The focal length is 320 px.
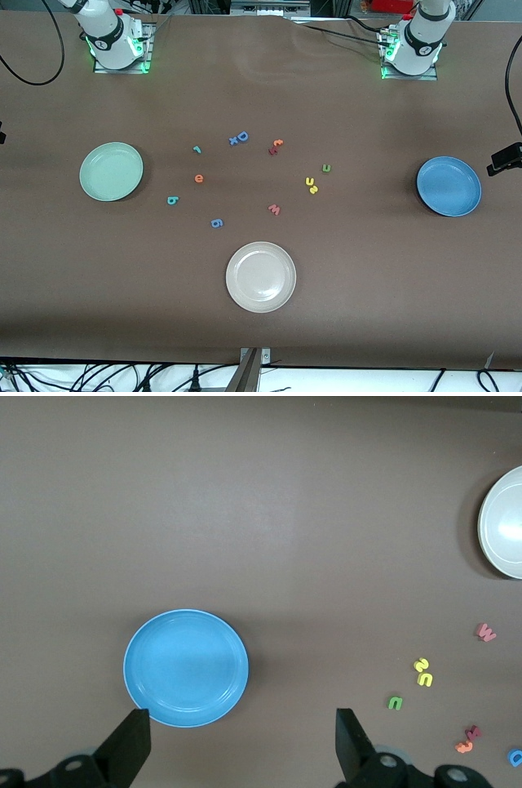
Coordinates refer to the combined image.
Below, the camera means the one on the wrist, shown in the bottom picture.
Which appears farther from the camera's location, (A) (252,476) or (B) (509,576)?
(B) (509,576)

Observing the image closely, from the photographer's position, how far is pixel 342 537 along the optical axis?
534 mm

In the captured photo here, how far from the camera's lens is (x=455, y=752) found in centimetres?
60.8

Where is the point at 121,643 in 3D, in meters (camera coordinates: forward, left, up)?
(0.518, 0.233, -0.078)

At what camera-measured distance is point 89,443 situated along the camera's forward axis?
476mm

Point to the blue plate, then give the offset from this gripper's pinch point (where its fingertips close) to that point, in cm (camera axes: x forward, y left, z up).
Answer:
(186, 668), offset (36.5, 11.9, -6.0)

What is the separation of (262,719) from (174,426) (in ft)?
1.658

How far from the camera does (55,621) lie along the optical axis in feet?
1.650

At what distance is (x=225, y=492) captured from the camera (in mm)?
505

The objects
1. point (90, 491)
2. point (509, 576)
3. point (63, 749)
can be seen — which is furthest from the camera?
point (509, 576)

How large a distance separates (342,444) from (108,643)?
50.3cm

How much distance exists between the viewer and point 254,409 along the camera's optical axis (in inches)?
19.47

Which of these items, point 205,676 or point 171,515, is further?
point 205,676

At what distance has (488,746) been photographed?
0.614 meters

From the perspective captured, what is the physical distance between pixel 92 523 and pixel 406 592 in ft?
1.761

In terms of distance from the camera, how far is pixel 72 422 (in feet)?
1.542

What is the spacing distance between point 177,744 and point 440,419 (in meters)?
0.715

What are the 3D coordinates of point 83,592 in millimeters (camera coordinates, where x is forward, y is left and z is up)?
(502, 289, 7)
